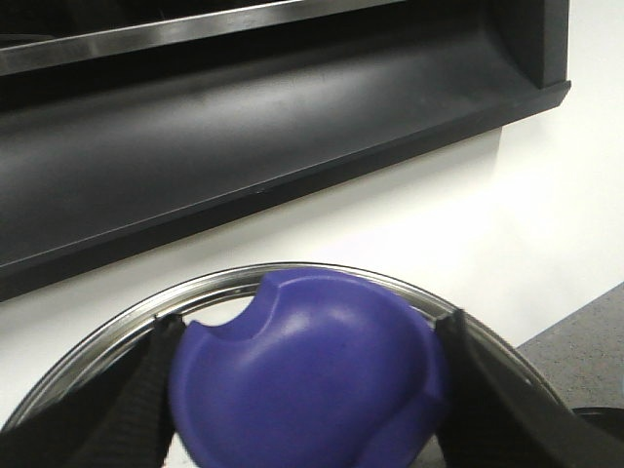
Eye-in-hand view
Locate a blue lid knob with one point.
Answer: (312, 374)
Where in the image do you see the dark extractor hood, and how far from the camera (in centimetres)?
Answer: (274, 108), 35.8 centimetres
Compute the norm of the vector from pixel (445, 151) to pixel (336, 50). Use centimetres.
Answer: about 17.7 centimetres
